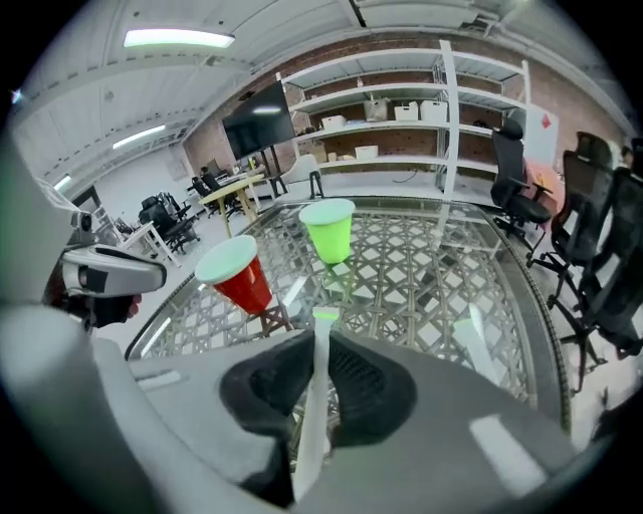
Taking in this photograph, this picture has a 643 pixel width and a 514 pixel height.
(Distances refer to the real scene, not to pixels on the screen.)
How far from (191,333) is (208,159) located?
5.280 meters

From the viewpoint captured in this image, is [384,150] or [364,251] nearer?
[364,251]

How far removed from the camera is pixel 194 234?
8.375ft

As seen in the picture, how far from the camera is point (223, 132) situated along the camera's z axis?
2608mm

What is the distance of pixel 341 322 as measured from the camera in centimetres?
16.7

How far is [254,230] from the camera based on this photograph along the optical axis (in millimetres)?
414

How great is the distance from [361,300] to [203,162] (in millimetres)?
5697

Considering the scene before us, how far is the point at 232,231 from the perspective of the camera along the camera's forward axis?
7.618 ft

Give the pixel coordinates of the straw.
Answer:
(315, 397)

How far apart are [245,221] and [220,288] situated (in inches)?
110.14

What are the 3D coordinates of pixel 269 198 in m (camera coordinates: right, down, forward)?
(-1.261, -1.428, 3.401)

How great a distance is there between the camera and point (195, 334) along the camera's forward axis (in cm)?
17.9

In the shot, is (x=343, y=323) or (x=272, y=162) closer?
(x=343, y=323)

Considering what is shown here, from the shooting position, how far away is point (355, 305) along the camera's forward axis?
0.594ft

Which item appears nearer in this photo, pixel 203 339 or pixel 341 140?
pixel 203 339

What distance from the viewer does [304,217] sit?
7.58 inches

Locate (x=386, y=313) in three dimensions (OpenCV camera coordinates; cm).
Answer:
(7.4, 6.5, 16.3)

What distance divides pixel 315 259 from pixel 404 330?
0.173 meters
